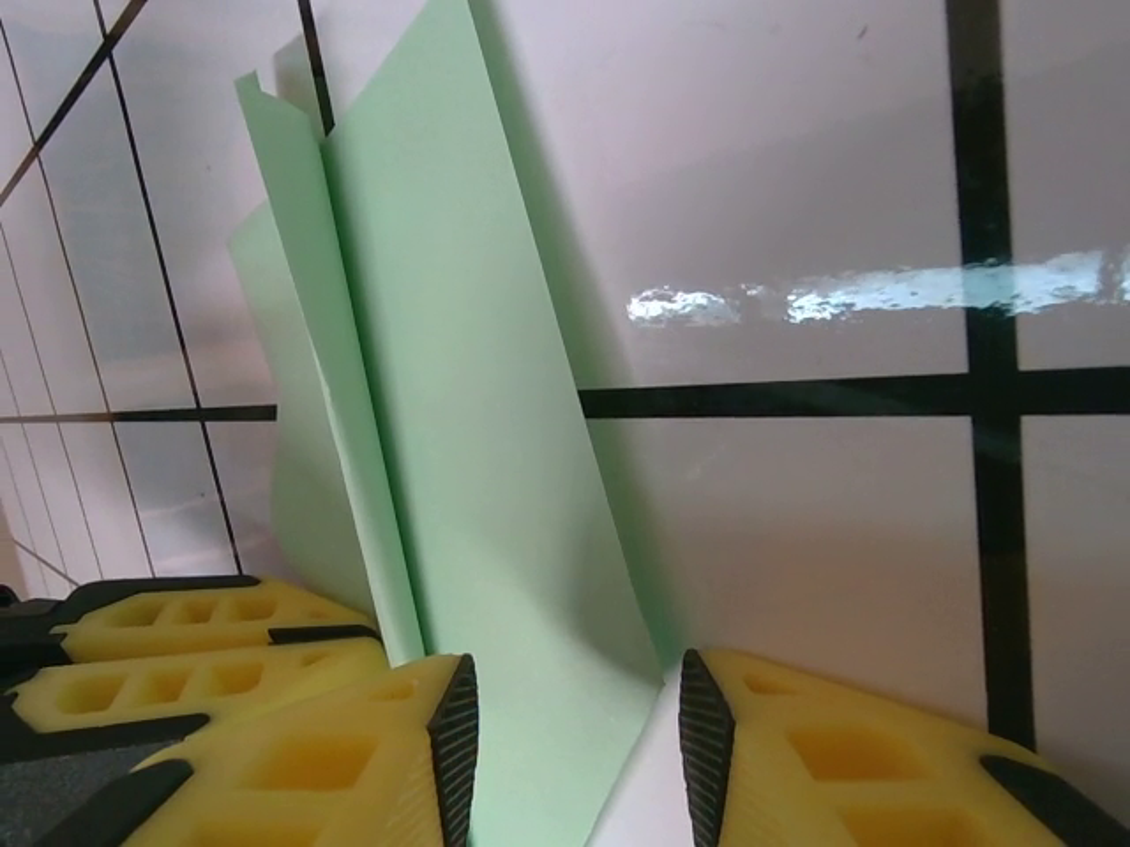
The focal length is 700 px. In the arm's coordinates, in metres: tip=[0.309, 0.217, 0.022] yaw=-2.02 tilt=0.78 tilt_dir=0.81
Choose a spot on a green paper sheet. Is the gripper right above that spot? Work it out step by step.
Green paper sheet: at (512, 546)
Where the gripper would land: (633, 653)
Error right in the image ≈ -0.024 m
Error up in the image ≈ 0.009 m
Image right, in the arm's axes = (cos(yaw), sin(yaw)) = (cos(-2.02), sin(-2.02)) = (-0.434, -0.901)
Image up, in the arm's axes = (-sin(yaw), cos(yaw)) = (0.901, -0.434)
Move = error right * image right + error up * image up = -0.024 * (-0.434, -0.901) + 0.009 * (0.901, -0.434) = (0.019, 0.018) m
New position = tip + move = (0.309, 0.217) + (0.019, 0.018) = (0.328, 0.235) m
Length of the move = sqrt(0.019^2 + 0.018^2) = 0.026 m
Lined up (within 0.02 m)? 0.026 >= 0.02, so no
